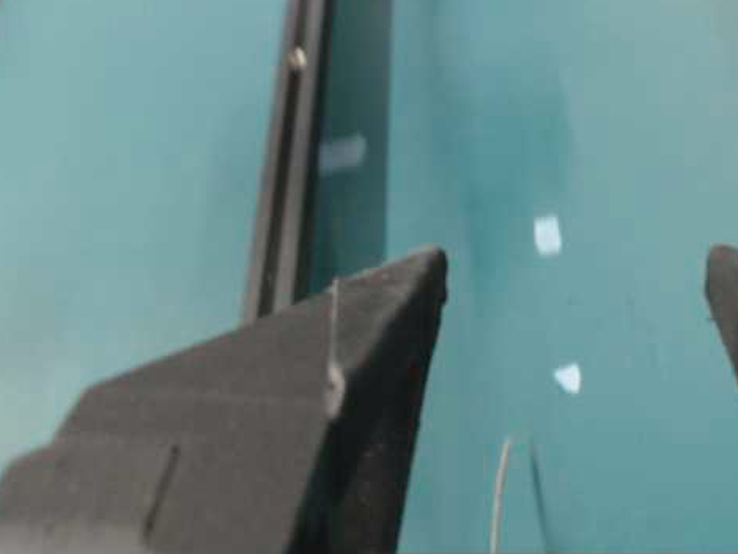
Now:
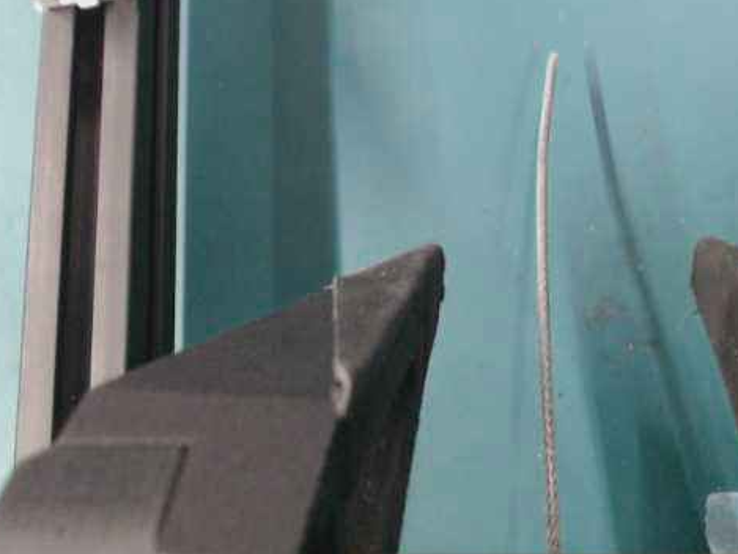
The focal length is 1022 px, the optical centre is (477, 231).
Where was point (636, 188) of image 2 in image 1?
[555, 520]
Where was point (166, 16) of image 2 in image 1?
hidden
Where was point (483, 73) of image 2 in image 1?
[469, 450]
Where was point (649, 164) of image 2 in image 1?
[563, 506]
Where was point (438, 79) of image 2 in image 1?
[442, 452]
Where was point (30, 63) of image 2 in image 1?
hidden
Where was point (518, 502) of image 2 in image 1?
out of view
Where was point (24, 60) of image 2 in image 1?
hidden
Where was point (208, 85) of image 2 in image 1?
hidden
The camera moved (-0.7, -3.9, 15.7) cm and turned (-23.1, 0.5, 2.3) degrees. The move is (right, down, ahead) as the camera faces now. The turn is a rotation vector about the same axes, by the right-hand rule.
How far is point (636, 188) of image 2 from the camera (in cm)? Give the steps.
In image 1: (555, 520)
Lens distortion: small
Without the rotation = (555, 520) rotated by (23.1, -0.5, -2.3) degrees = (547, 97)
Parallax in y = 97 − 188 = -91 px
Pixels from centre = 97 − 231 = -134 px
Depth = (focal length × move down − pixels from centre × move ahead) / parallax = (1022 × (-3.9) − (-134) × 15.7) / (-91) = (-3985.8 − (-2103.8)) / (-91) = -1882 / (-91) = 20.7 cm
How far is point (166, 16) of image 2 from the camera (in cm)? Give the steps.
In image 1: hidden, so can't triangulate
Depth by eye ≈ 20.6 cm
